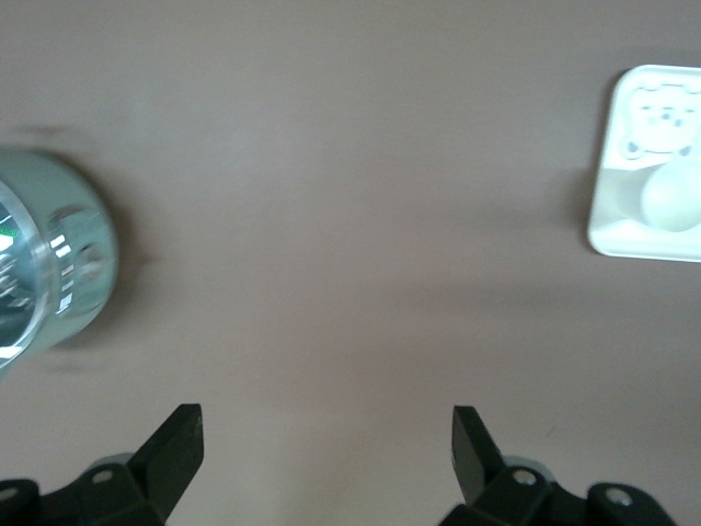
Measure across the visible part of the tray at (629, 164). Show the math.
Real size ≈ 22.6 cm
Opposite edges: (644, 65), (644, 258)
Apparent size = 258 - 65 = 193 px
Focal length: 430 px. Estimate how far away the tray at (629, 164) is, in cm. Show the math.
Depth = focal length * real size / apparent size = 430 * 22.6 / 193 = 50.4 cm
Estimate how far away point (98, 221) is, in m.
0.487
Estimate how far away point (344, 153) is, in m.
0.517
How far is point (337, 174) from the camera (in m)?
0.522
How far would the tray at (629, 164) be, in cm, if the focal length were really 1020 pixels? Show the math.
Depth = focal length * real size / apparent size = 1020 * 22.6 / 193 = 119.4 cm
